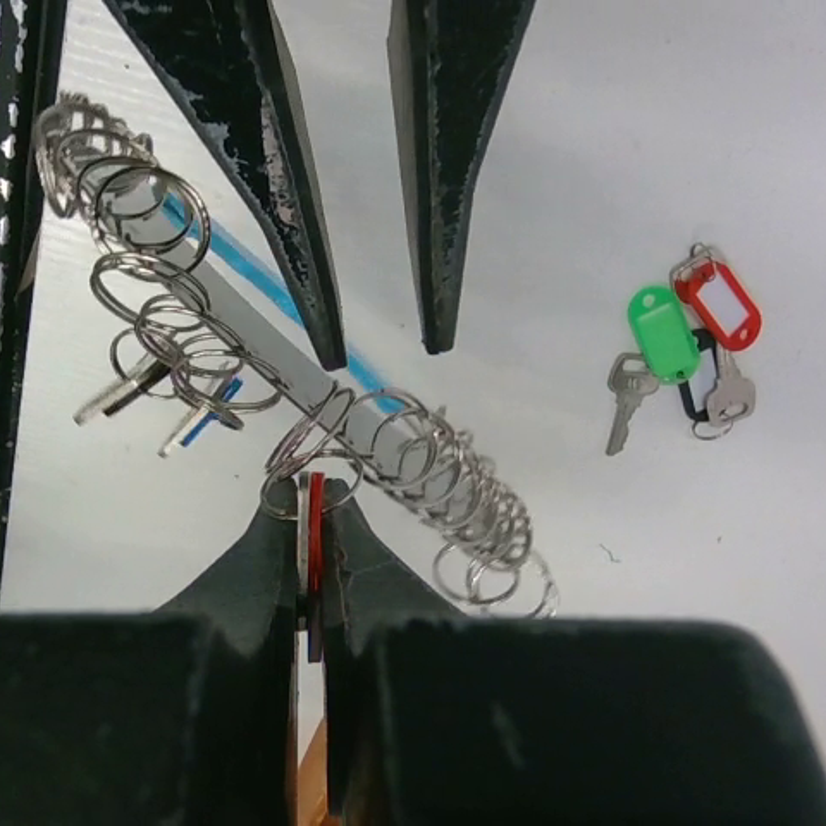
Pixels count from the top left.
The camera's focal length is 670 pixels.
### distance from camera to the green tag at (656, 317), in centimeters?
30.0 centimeters.

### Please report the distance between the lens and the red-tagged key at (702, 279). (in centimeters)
29.1 centimeters.

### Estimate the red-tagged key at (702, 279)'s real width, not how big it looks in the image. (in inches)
0.9 inches.

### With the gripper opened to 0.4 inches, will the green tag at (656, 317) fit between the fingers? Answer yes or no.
No.

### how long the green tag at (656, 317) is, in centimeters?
4.7 centimeters.

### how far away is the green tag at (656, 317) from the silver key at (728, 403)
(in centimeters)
6.1 centimeters.

